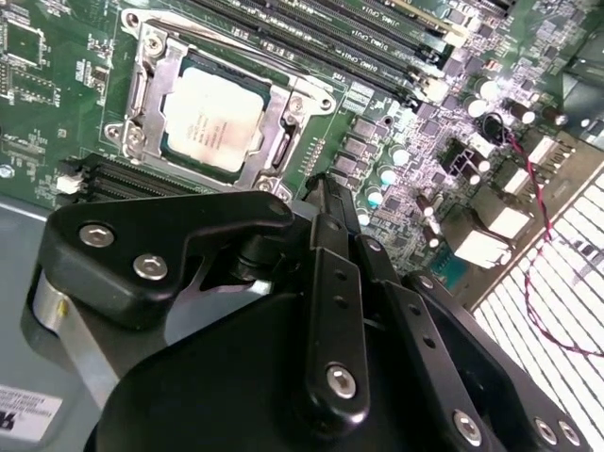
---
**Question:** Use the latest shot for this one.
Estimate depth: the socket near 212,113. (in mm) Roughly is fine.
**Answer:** around 180 millimeters

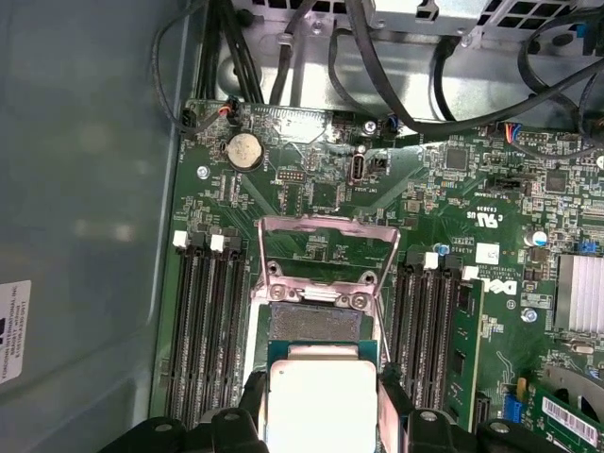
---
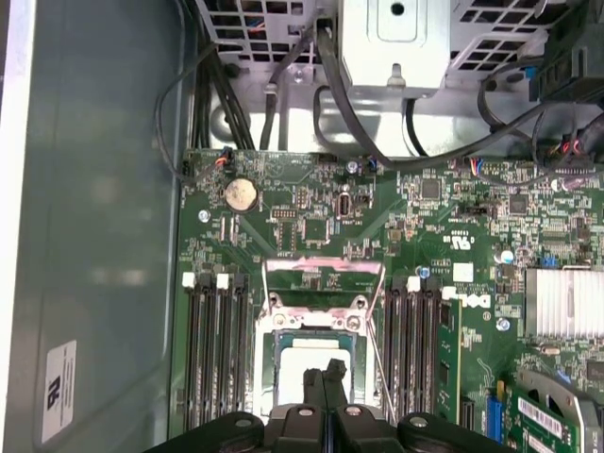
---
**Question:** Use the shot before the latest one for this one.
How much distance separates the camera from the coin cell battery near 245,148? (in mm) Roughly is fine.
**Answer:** around 217 millimeters

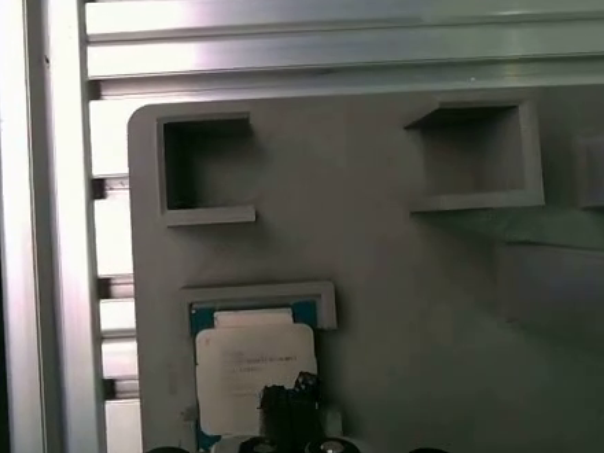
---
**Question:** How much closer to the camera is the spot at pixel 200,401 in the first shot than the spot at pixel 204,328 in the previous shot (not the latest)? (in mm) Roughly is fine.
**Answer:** 180 millimeters

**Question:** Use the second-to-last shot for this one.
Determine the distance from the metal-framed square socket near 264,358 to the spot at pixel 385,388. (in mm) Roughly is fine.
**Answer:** around 80 millimeters

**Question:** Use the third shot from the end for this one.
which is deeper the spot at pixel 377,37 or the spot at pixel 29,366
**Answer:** the spot at pixel 377,37

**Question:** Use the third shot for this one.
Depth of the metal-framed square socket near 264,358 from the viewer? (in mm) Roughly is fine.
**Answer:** around 239 millimeters

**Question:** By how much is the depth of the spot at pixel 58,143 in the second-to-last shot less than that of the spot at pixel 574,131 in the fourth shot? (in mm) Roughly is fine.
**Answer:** 100 millimeters

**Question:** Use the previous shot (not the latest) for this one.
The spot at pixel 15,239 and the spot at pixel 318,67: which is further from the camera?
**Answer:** the spot at pixel 318,67

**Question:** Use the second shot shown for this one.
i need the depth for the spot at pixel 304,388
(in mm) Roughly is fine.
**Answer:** around 147 millimeters

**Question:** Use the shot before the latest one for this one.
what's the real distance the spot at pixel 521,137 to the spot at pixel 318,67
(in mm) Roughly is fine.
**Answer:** around 144 millimeters

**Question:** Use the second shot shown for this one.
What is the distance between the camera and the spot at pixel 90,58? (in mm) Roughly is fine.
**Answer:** around 138 millimeters

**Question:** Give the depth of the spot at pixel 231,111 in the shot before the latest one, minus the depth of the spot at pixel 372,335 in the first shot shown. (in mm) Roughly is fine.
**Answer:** 166 millimeters

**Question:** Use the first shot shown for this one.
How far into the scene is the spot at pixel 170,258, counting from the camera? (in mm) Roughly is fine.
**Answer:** around 78 millimeters

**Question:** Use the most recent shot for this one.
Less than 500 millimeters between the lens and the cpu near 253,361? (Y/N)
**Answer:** Y

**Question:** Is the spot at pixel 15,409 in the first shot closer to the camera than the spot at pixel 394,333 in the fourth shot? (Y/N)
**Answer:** Y

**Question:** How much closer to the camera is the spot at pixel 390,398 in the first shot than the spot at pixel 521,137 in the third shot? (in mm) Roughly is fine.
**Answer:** 170 millimeters

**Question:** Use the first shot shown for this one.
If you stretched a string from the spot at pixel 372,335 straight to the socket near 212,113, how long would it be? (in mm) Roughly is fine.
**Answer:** around 134 millimeters

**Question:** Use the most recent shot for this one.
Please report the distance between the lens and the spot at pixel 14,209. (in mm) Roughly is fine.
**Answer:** around 206 millimeters

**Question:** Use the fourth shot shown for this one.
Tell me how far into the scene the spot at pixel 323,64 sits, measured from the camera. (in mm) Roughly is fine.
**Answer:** around 220 millimeters

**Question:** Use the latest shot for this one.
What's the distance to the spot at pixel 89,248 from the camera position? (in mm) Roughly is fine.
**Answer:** around 211 millimeters

